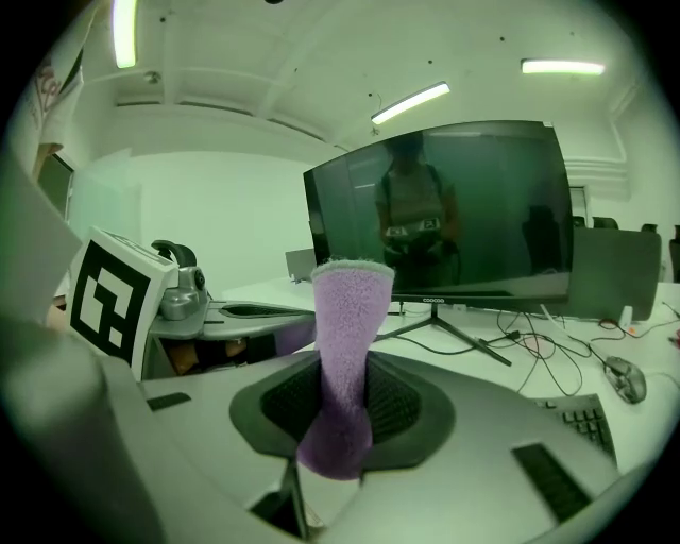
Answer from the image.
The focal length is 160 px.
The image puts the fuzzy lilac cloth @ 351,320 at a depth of 0.093 m.
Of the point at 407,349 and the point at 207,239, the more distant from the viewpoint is the point at 207,239.
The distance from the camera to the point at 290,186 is 2.318 m.
